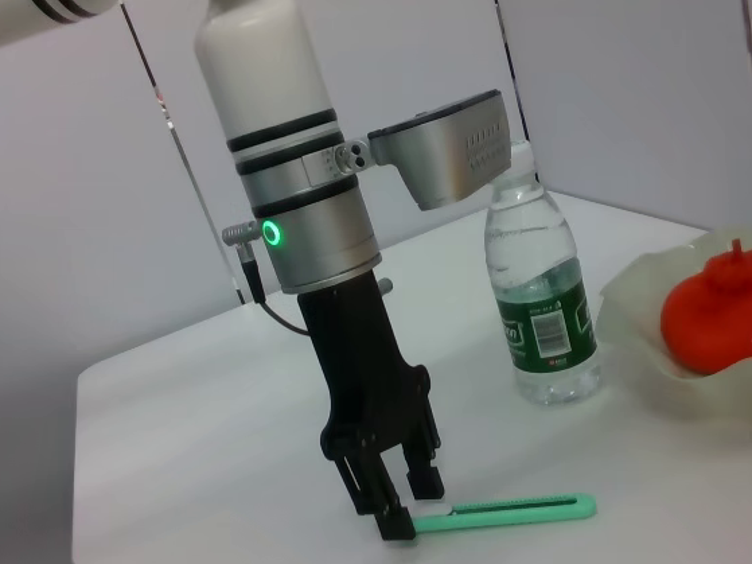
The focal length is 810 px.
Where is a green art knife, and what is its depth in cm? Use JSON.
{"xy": [507, 514], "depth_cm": 46.0}
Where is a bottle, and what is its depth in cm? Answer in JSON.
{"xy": [544, 311], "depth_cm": 52.9}
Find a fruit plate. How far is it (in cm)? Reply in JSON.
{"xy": [642, 307], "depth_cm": 57.5}
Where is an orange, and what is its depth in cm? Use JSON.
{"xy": [725, 302], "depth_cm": 52.4}
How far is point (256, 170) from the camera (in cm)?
39.3
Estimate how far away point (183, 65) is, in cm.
88.4
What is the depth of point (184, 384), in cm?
78.9
